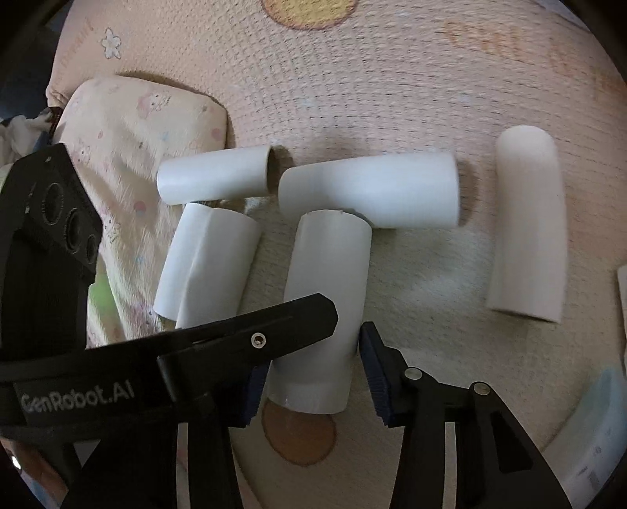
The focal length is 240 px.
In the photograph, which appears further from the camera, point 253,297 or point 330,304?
point 253,297

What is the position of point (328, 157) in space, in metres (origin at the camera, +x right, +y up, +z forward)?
(0.010, 0.074, 0.156)

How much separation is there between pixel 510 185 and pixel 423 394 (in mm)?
106

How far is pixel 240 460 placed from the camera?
5.12 inches

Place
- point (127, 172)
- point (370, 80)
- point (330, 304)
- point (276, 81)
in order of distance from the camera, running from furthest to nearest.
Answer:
point (127, 172) > point (276, 81) > point (370, 80) > point (330, 304)

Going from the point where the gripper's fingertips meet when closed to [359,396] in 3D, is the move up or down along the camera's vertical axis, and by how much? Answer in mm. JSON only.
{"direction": "down", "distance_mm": 36}

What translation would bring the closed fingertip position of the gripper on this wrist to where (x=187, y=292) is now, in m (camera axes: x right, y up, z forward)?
(-0.087, 0.017, 0.018)

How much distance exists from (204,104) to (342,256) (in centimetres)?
20.2

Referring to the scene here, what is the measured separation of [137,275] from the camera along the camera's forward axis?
0.565 ft

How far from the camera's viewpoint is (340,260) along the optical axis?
104 millimetres

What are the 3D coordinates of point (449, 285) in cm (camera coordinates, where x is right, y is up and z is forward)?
(7.2, -1.1, 11.4)

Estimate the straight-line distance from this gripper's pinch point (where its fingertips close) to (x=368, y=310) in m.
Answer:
0.031

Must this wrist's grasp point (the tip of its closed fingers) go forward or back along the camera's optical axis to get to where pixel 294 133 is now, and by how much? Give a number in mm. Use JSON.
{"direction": "forward", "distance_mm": 34}

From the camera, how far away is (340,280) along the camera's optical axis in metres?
0.103

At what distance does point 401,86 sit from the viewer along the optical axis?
108 mm

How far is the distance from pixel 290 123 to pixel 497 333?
19.4cm

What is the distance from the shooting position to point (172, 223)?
0.609 feet

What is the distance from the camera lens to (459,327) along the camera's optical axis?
0.105m

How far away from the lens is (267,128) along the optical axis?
17.5 cm

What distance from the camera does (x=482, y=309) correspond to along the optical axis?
101mm

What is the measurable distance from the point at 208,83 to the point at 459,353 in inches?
11.41

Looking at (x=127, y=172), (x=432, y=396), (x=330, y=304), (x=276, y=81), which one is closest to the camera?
(x=432, y=396)

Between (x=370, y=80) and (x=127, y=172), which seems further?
(x=127, y=172)

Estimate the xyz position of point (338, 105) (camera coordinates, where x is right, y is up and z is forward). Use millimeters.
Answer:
(17, 106, 134)

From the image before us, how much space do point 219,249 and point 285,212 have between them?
0.174 ft

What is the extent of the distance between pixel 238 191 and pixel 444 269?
0.149 metres

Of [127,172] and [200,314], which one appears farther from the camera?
[127,172]
